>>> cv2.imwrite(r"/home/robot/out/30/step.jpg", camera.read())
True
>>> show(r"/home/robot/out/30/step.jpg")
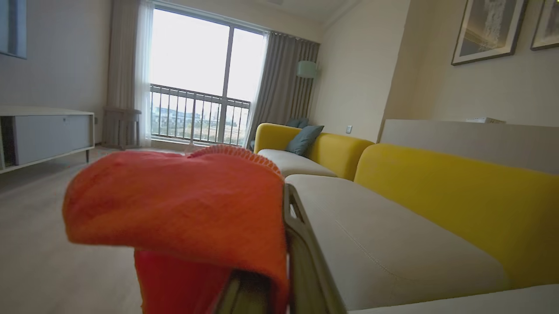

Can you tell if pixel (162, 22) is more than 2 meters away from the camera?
yep
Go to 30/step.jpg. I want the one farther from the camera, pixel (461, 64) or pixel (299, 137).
pixel (299, 137)
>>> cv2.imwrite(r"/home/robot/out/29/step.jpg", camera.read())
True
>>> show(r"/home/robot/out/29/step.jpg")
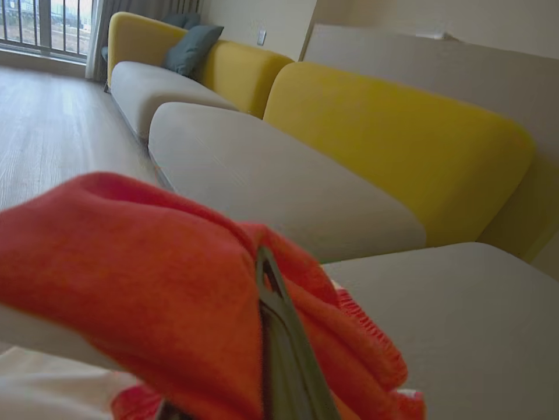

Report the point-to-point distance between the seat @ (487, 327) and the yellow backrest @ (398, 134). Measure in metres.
0.73 meters
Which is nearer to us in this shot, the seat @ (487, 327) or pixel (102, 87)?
the seat @ (487, 327)
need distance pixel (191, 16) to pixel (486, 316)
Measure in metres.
3.19 meters
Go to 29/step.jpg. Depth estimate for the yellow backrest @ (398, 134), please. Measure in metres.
1.04 meters
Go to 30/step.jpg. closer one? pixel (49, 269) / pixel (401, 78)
pixel (49, 269)
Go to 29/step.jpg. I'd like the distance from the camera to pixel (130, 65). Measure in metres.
1.82 meters
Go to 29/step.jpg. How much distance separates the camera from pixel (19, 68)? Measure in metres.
2.32 meters
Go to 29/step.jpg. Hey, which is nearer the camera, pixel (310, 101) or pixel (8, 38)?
pixel (310, 101)
